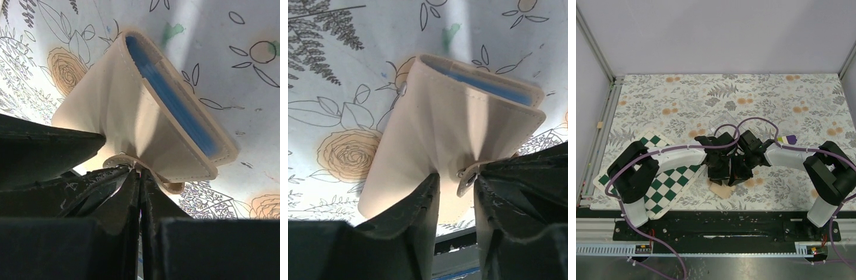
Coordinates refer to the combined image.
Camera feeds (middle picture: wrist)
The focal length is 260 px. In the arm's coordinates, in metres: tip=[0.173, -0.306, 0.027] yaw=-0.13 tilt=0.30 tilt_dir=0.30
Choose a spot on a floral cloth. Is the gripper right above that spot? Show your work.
Floral cloth: at (293, 120)
Going straight down, the gripper lands at: (454, 176)
Gap right in the image ≈ -0.071 m
Gap up in the image ≈ 0.044 m
Image right, in the arm's axes = (cos(yaw), sin(yaw)) = (cos(-0.13), sin(-0.13)) = (0.992, -0.130)
Image up, in the arm's axes = (-sin(yaw), cos(yaw)) = (0.130, 0.992)
Move = gap right × image right + gap up × image up = -0.071 × (0.992, -0.130) + 0.044 × (0.130, 0.992) = (-0.065, 0.053) m
Target = tip + move = (0.173, -0.306) + (-0.065, 0.053) = (0.108, -0.253) m
Length of the move = √((-0.065)² + 0.053²) = 0.084 m
Lined up (within 0.02 m)? 0.084 ≥ 0.02, so no
